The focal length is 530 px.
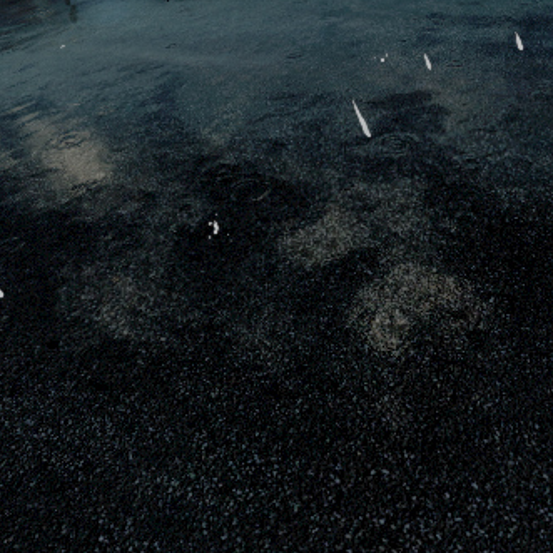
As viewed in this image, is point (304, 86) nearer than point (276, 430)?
No

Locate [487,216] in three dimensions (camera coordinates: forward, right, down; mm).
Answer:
(2162, 875, -250)

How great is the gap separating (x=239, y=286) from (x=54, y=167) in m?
1.75

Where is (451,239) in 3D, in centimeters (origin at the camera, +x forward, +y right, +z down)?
(209, 70, -15)

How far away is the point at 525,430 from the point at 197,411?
95cm

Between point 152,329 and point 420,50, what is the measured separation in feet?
9.46

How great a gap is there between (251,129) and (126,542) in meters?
2.37

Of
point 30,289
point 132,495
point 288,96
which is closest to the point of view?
point 132,495

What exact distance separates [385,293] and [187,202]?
3.87 feet

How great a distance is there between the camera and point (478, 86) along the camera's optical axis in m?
3.12

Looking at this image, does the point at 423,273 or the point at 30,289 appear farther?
the point at 30,289

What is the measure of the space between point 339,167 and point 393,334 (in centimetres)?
116

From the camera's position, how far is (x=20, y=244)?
2617 millimetres

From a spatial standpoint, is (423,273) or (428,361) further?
(423,273)

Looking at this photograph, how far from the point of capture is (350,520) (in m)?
1.33

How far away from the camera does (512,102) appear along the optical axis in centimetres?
289

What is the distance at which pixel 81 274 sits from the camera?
234 centimetres

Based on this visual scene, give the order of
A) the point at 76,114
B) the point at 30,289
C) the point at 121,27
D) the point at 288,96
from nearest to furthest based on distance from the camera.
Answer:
1. the point at 30,289
2. the point at 288,96
3. the point at 76,114
4. the point at 121,27

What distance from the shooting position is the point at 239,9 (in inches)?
212

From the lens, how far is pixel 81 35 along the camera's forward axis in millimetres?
5546

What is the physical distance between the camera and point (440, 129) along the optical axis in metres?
2.79

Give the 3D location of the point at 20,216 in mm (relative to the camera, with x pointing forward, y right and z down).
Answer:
(2833, -1308, -313)

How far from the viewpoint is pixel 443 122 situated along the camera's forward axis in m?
2.84
